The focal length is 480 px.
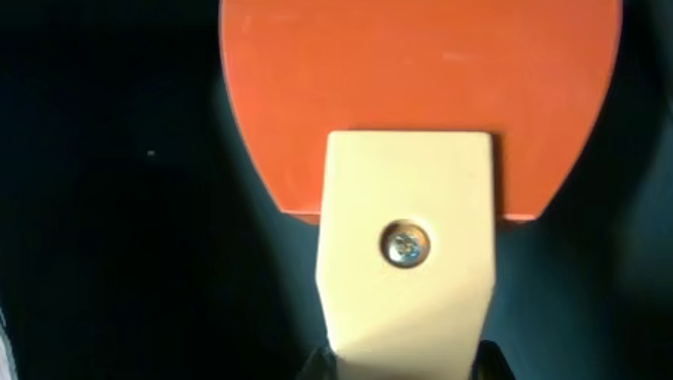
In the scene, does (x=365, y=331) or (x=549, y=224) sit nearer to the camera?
(x=365, y=331)

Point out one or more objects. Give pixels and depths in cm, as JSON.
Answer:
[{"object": "scraper", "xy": [416, 93], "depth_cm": 9.8}]

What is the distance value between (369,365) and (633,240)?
10.5 centimetres

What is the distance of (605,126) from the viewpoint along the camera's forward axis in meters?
0.149

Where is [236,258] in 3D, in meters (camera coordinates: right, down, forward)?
(-0.037, 0.026, 0.182)

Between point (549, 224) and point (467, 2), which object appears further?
point (549, 224)

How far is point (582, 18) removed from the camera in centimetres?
9.4

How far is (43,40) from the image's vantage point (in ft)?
0.468

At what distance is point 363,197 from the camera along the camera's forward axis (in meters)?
0.094

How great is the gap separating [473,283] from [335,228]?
29 millimetres

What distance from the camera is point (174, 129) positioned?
0.188m

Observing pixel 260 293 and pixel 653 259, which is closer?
pixel 653 259

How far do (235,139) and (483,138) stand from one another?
0.109 meters

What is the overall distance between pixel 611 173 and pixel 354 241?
4.03 inches

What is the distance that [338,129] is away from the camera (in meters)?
0.100

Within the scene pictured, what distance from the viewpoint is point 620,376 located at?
0.148 meters

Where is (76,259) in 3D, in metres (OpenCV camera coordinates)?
(-0.074, 0.020, 0.139)

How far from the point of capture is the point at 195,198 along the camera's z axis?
0.185 metres
